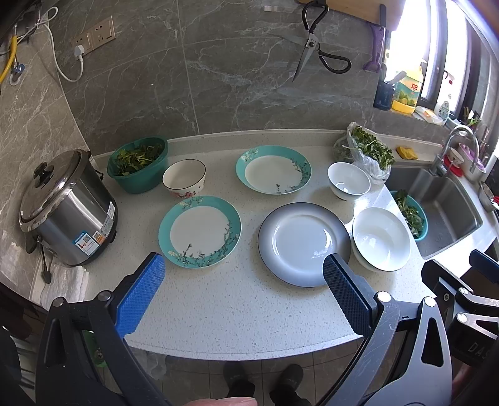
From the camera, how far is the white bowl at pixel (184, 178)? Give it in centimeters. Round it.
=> 59 cm
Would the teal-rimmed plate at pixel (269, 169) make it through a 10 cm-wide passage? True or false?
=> False
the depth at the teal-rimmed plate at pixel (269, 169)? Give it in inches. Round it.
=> 25 in
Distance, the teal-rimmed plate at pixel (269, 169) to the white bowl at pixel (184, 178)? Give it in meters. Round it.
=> 0.28 m
